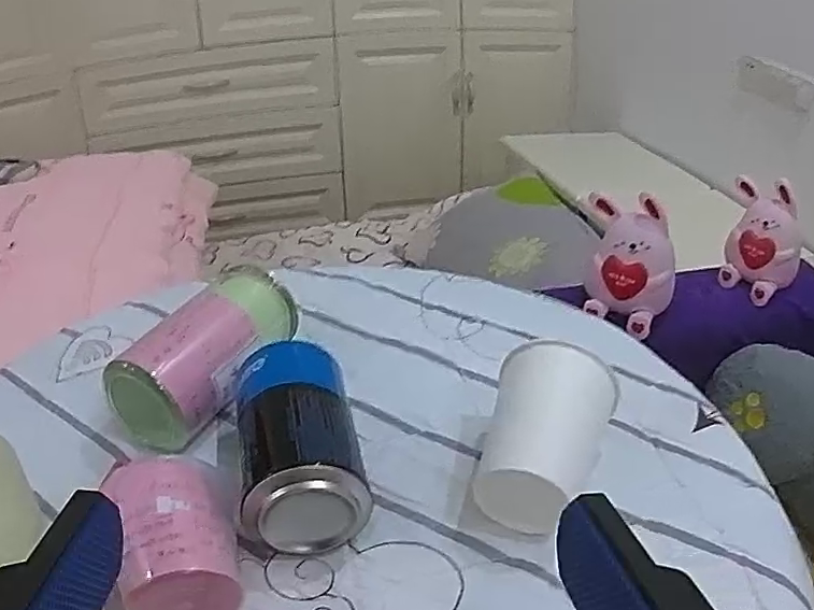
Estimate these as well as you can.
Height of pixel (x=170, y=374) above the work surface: 5.2 centimeters
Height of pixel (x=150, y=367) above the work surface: 5.8 centimeters
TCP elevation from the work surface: 16.8 centimeters
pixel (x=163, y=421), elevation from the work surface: 2.7 centimeters
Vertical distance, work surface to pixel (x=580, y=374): 6.2 centimeters
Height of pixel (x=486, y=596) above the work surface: 0.0 centimeters
